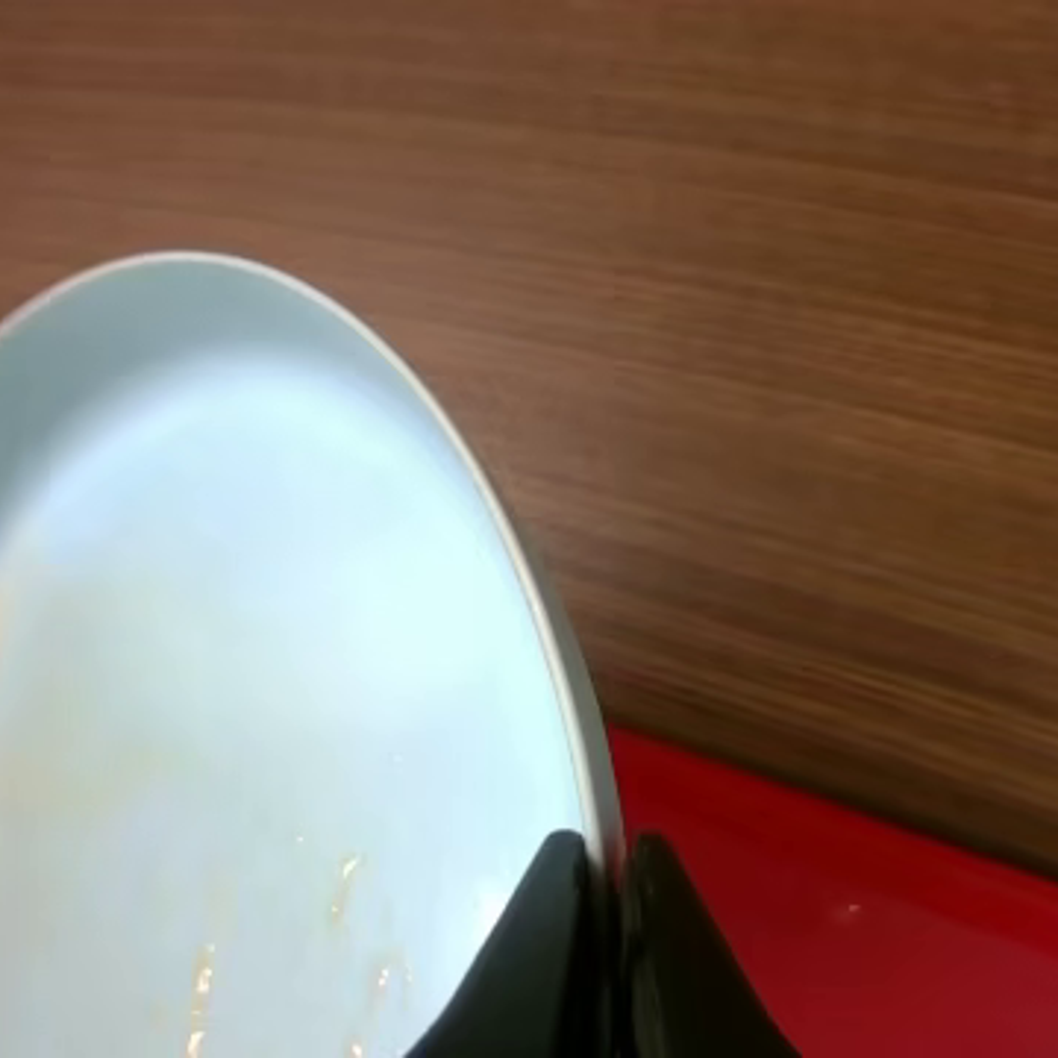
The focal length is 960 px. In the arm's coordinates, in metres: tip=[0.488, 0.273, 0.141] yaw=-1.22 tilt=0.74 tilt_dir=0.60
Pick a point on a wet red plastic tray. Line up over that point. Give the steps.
Wet red plastic tray: at (918, 953)
Where the gripper would land: (736, 837)
Error right in the picture ~ 0.040 m
Error up in the picture ~ -0.025 m
Picture right, in the arm's axes = (cos(yaw), sin(yaw)) = (cos(-1.22), sin(-1.22)) = (0.344, -0.939)
Picture up, in the arm's axes = (-sin(yaw), cos(yaw)) = (0.939, 0.344)
Move = error right * picture right + error up * picture up = 0.040 * (0.344, -0.939) + (-0.025) * (0.939, 0.344) = (-0.010, -0.046) m
New position = tip + move = (0.488, 0.273) + (-0.010, -0.046) = (0.478, 0.227) m
Distance to move = sqrt((-0.010)**2 + (-0.046)**2) = 0.047 m
Lined up to begin with (within 0.02 m)? 0.047 >= 0.02, so no
